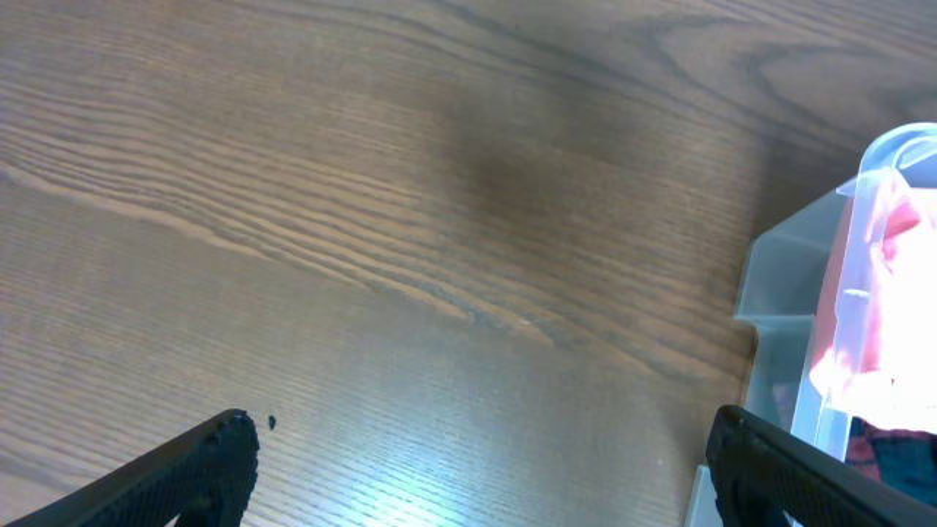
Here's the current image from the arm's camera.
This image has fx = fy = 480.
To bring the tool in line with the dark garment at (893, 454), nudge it right.
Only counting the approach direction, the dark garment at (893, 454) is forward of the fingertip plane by 10.9 centimetres.
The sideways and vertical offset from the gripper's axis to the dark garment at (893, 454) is 22.4 centimetres to the right and 12.7 centimetres down.
